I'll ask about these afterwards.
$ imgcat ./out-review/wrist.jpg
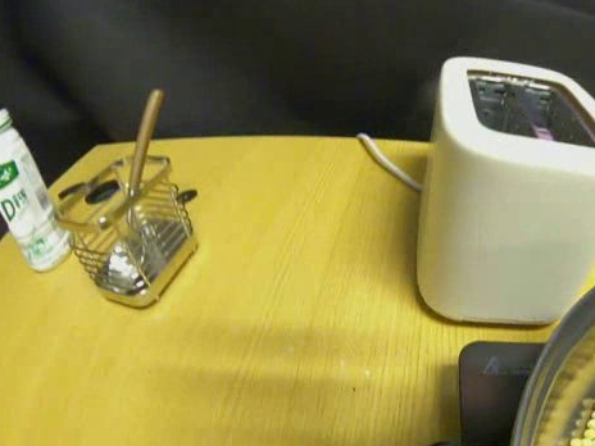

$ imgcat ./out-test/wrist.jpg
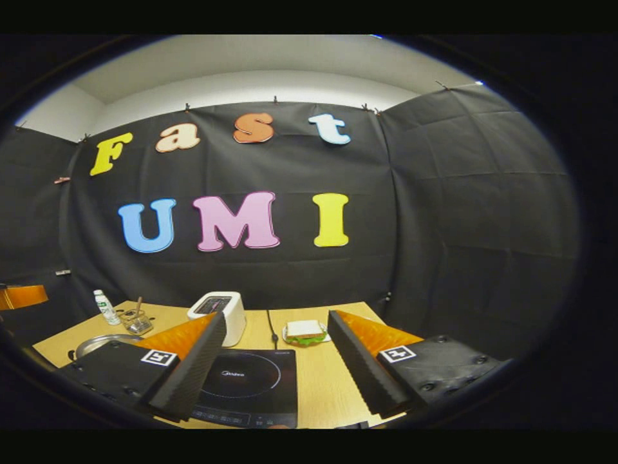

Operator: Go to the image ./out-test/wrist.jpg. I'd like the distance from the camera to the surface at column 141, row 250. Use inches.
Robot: 28.3 inches
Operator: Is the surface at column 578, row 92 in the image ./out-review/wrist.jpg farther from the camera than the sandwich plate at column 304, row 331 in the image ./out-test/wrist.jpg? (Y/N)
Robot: N
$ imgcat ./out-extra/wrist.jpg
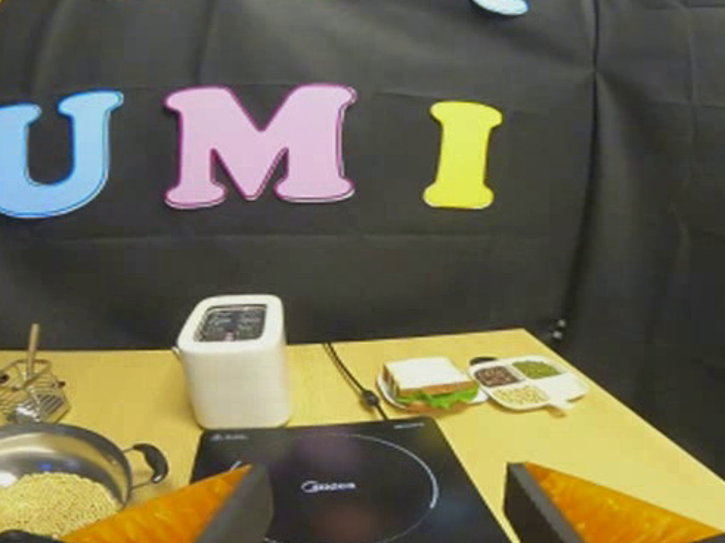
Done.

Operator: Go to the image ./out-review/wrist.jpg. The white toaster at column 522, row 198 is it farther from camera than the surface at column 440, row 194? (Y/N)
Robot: N
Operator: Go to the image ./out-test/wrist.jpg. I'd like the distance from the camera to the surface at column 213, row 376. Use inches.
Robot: 10.6 inches
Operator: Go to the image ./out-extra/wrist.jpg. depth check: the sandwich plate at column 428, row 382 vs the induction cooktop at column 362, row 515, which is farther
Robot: the sandwich plate
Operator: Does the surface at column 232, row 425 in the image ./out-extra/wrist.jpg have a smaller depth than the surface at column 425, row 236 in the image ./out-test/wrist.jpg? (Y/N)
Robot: Y
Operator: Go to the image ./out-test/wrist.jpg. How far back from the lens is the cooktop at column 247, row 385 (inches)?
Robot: 10.1 inches
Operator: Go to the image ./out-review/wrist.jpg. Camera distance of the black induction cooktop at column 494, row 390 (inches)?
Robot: 7.6 inches
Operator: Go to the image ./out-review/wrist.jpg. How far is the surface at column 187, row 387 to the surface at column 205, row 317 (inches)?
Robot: 2.7 inches
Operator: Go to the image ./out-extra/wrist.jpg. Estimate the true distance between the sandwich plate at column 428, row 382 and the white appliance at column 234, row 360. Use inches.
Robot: 10.4 inches
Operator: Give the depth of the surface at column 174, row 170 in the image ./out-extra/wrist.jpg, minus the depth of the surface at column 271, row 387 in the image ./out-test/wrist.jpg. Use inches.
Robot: 22.1 inches
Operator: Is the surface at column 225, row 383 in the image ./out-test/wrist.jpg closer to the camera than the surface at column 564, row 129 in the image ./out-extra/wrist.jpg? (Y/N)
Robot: Y
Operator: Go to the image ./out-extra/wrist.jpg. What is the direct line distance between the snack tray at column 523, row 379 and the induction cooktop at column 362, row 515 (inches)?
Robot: 15.7 inches
